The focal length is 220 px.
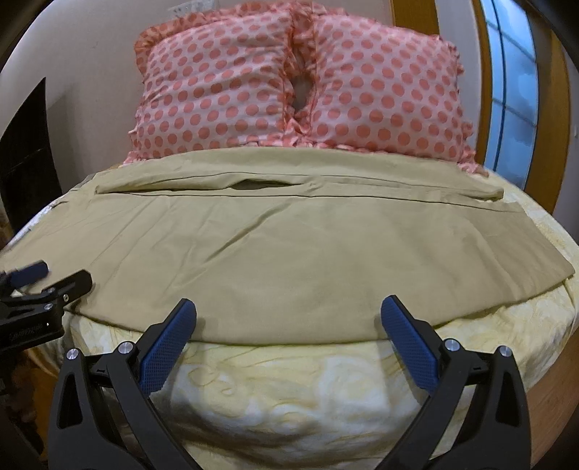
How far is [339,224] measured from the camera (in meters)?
0.194

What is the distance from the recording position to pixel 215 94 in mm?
416

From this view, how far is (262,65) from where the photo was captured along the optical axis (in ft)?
1.300

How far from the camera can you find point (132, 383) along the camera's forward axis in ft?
0.145

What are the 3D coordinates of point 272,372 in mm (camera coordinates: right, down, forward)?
(-8, 64, 92)

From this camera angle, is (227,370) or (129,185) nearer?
(227,370)

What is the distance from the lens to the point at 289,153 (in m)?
0.346

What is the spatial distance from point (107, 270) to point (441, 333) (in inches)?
9.65

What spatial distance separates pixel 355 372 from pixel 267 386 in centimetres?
4.1

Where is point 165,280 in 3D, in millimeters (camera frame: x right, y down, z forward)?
(-86, 31, 137)

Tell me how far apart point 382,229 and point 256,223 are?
0.112 m

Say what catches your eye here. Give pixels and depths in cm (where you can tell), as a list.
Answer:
- window (514, 90)
- yellow patterned sheet (290, 380): 8.8 cm

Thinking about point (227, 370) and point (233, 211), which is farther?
point (233, 211)

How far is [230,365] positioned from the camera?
0.094 meters

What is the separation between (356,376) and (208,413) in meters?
0.070

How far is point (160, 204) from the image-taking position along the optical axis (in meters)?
0.234

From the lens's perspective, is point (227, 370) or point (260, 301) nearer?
point (227, 370)

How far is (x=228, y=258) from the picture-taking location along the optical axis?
0.521 feet
